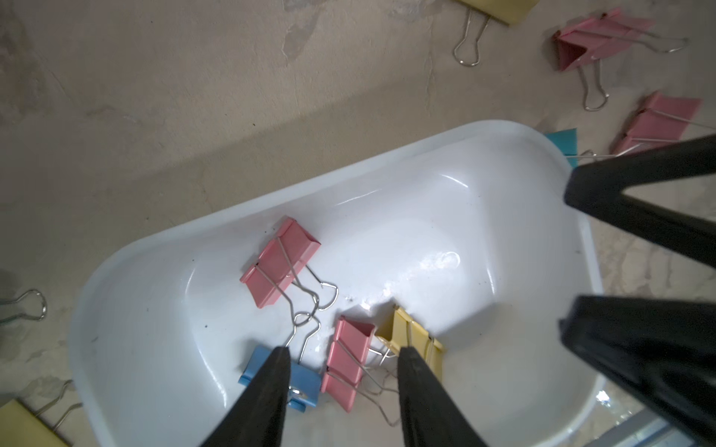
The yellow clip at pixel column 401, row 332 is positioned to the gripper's right.
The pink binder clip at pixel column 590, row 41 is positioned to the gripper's right.
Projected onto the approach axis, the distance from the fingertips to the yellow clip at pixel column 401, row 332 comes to 6 cm.
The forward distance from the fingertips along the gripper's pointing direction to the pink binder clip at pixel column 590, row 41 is 14 cm.
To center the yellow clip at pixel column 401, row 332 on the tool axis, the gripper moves 4 cm right and 6 cm down.
